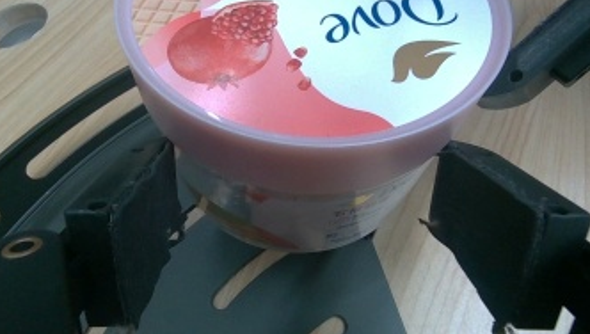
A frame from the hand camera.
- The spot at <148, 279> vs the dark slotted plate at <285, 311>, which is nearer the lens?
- The spot at <148, 279> is nearer the lens.
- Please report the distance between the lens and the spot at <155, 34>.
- Depth: 74 mm.
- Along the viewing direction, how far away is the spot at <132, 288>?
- About 70 mm.
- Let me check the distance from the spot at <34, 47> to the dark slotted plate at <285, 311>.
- Roughly 247 mm in a straight line.
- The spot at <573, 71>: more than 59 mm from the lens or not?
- Yes.
